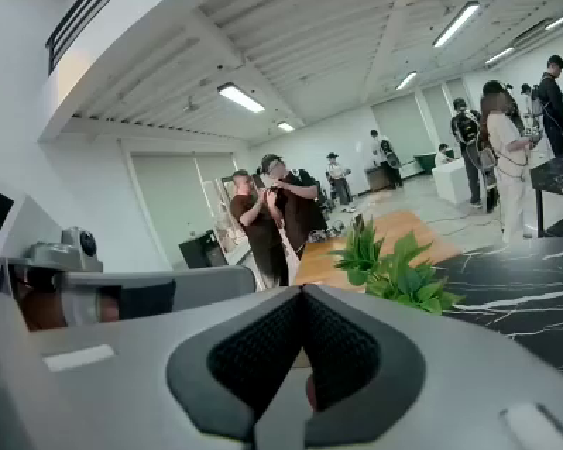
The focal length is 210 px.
How far is the surface at (387, 253) from me, looking through this camera? Reply in plain English.
The surface at (387, 253) appears at a camera distance of 124.5 cm.
At what distance from the camera does the surface at (400, 264) appear? Reply in plain English.
The distance from the camera to the surface at (400, 264) is 38.0 cm.
Out of the plant seen at (392, 263) and the surface at (254, 216), which is closer in? Reply in plain English.
Comparing the plant seen at (392, 263) and the surface at (254, 216), the smaller distance from the camera belongs to the plant seen at (392, 263).
